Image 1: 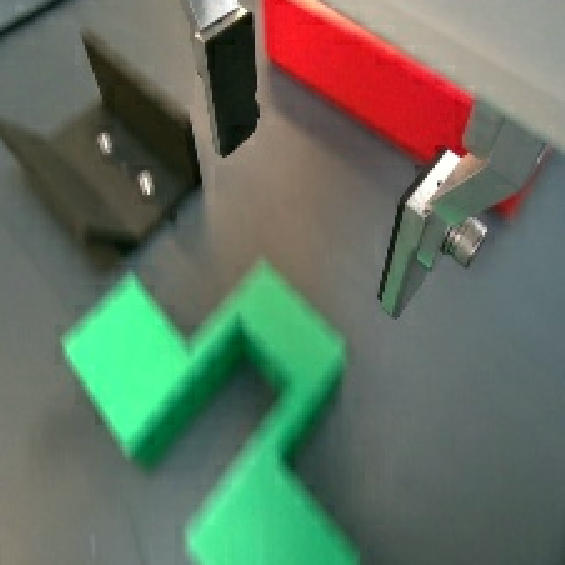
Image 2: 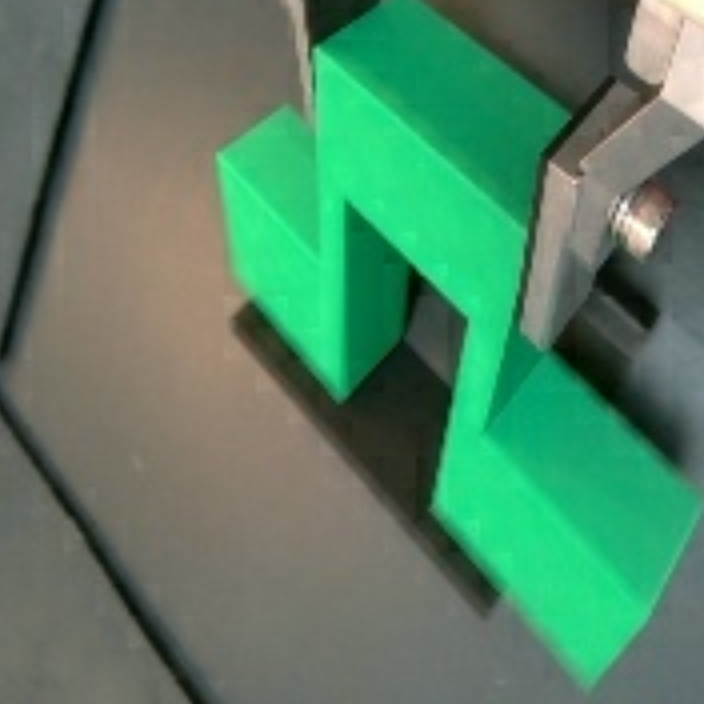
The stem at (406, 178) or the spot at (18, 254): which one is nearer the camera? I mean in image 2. the stem at (406, 178)
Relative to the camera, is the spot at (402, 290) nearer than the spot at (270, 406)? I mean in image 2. yep
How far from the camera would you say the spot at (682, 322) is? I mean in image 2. 19.1 cm
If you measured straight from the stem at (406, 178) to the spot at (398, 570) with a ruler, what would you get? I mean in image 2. 14.7 cm
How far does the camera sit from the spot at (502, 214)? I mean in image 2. 12.4 cm
